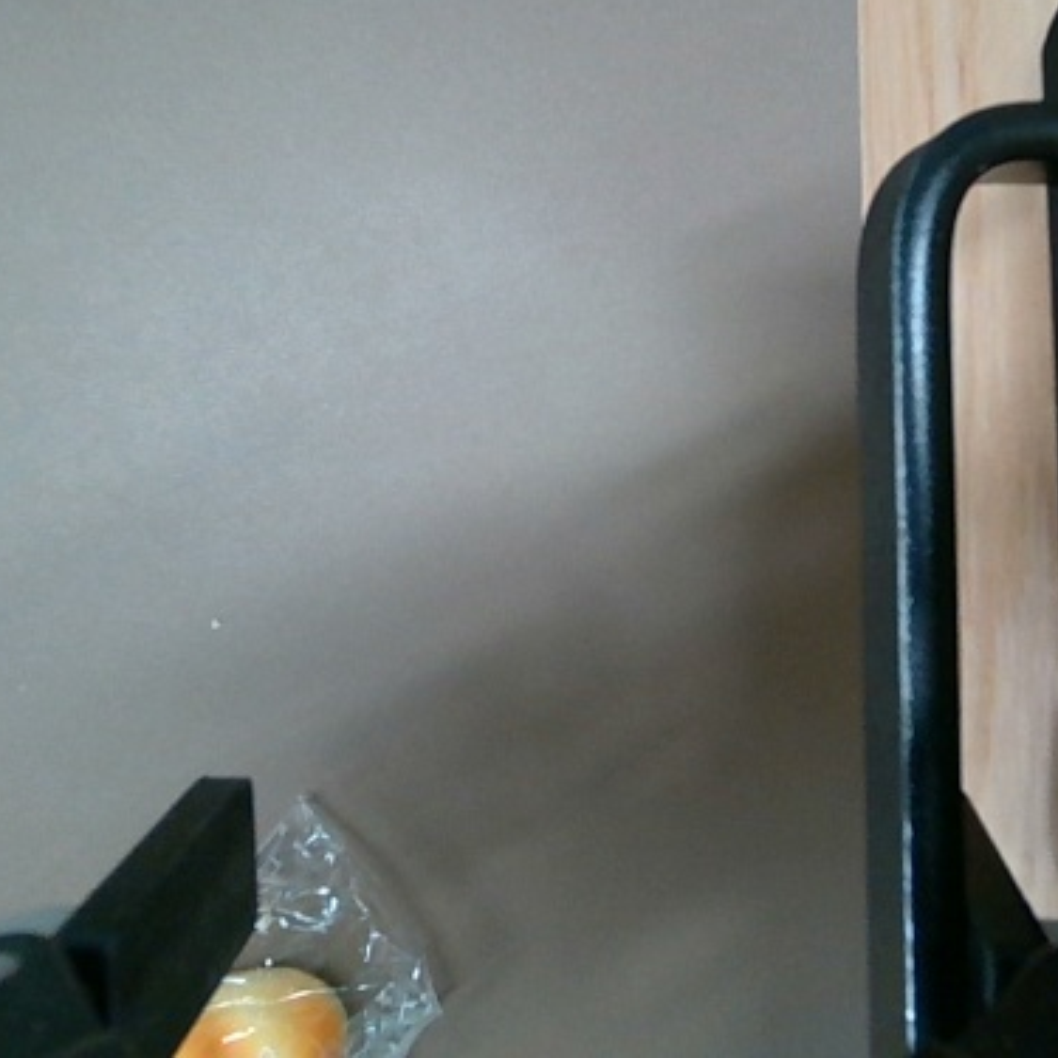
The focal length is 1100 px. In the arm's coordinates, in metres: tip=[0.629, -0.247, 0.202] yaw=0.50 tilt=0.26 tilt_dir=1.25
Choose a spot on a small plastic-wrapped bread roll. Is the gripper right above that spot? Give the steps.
Small plastic-wrapped bread roll: at (266, 1014)
Where the gripper would land: (493, 563)
Error right in the image ≈ -0.070 m
Error up in the image ≈ -0.130 m
Image right, in the arm's axes = (cos(yaw), sin(yaw)) = (cos(0.50), sin(0.50)) = (0.878, 0.479)
Image up, in the arm's axes = (-sin(yaw), cos(yaw)) = (-0.479, 0.878)
Move = error right × image right + error up × image up = -0.070 × (0.878, 0.479) + (-0.130) × (-0.479, 0.878) = (0.001, -0.148) m
Goal = tip + move = (0.629, -0.247) + (0.001, -0.148) = (0.630, -0.395) m
Distance to move = √(0.001² + (-0.148)²) = 0.148 m
Lined up (within 0.02 m)? 0.148 ≥ 0.02, so no
